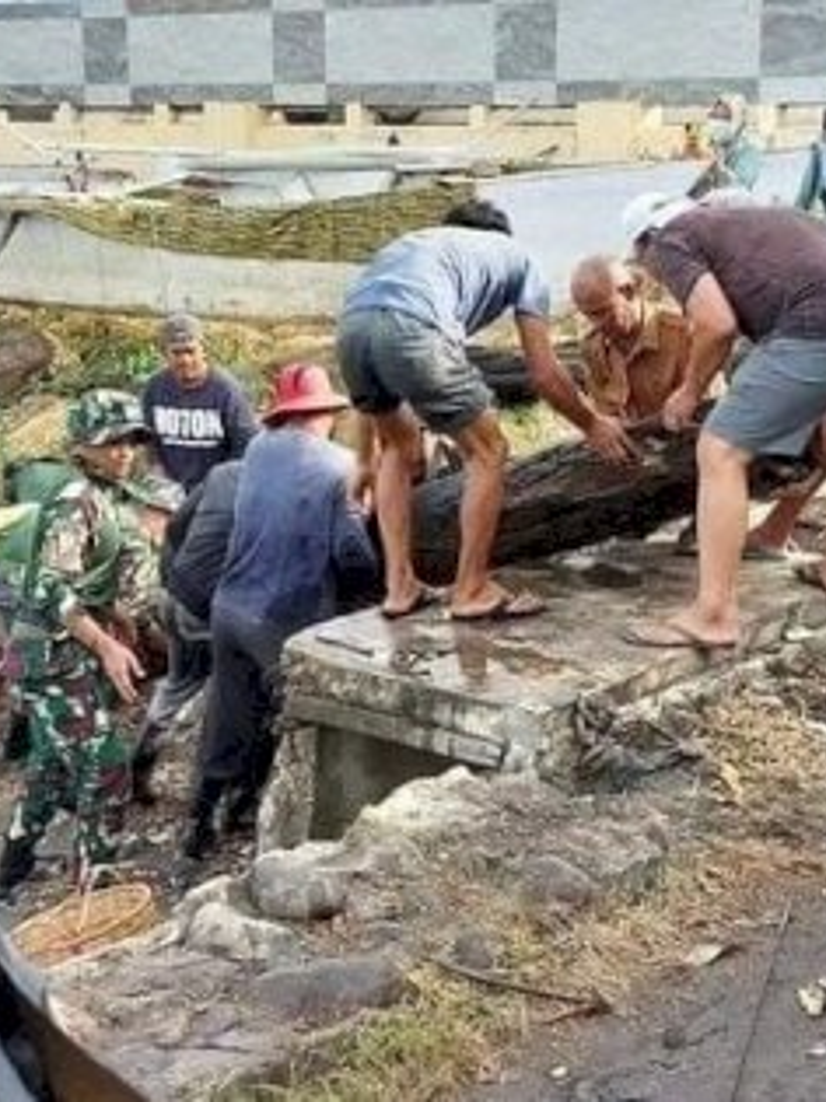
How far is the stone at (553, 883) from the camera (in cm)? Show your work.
Opposite edges: (519, 870), (598, 892)
Physical size ≈ 18.3 cm
Apparent size = √((598 − 519)² + (892 − 870)²) = 82 px
Focal length ≈ 2160 px
Depth = focal length × physical size / apparent size = 2160 × 18.3 / 82 = 482.0 cm
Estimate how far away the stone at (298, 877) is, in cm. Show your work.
Opposite edges: (245, 882), (350, 881)
Physical size ≈ 22.7 cm
Apparent size = √((350 − 245)² + (882 − 881)²) = 105 px
Depth = focal length × physical size / apparent size = 2160 × 22.7 / 105 = 467.0 cm
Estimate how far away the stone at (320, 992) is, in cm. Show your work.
Opposite edges: (256, 1002), (406, 975)
Physical size ≈ 29.9 cm
Apparent size = √((406 − 256)² + (1002 − 975)²) = 152 px
Depth = focal length × physical size / apparent size = 2160 × 29.9 / 152 = 424.9 cm
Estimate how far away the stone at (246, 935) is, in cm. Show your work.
Opposite edges: (189, 918), (284, 952)
Physical size ≈ 21.2 cm
Apparent size = √((284 − 189)² + (952 − 918)²) = 101 px
Depth = focal length × physical size / apparent size = 2160 × 21.2 / 101 = 453.4 cm
